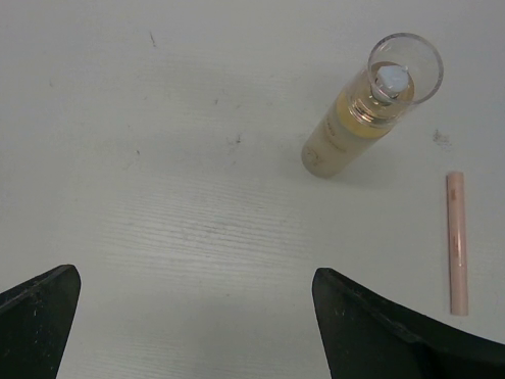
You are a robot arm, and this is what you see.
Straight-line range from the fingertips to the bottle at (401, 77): 16.7 cm.
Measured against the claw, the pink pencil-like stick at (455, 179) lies right.
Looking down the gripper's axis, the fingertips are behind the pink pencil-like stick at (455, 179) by 18.7 cm.
